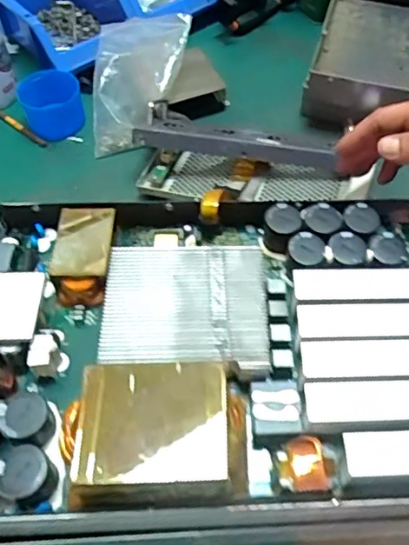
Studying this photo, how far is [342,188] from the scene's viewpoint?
52.6 cm

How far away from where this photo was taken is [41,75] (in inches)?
24.59

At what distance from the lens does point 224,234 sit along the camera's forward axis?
0.469 metres

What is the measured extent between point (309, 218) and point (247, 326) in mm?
107

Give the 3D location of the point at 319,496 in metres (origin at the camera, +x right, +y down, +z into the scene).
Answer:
(0.067, 0.127, 0.339)

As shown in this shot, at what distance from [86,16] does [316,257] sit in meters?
0.527

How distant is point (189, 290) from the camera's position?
1.342 feet

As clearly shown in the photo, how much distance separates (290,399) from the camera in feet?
1.239

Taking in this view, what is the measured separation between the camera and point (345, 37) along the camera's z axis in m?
0.652

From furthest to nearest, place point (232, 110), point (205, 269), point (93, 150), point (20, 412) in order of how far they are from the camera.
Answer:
point (232, 110) > point (93, 150) > point (205, 269) > point (20, 412)

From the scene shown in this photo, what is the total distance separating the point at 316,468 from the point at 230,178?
0.304 metres

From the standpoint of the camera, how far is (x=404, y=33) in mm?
653

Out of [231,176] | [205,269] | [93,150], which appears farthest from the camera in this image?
[93,150]

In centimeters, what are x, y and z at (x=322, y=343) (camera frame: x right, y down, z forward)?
(8.0, 4.7, 38.4)

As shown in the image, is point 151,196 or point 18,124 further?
point 18,124

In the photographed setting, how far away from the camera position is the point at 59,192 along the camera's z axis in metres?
0.600

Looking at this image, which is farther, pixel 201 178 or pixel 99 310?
pixel 201 178

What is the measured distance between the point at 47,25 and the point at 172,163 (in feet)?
1.100

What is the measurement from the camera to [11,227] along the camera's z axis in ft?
1.557

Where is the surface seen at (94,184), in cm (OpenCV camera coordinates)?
(-11.7, -9.4, 60.7)

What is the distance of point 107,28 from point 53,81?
0.091 meters

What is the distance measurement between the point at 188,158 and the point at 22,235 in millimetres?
194

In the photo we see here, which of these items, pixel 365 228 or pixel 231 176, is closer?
pixel 365 228
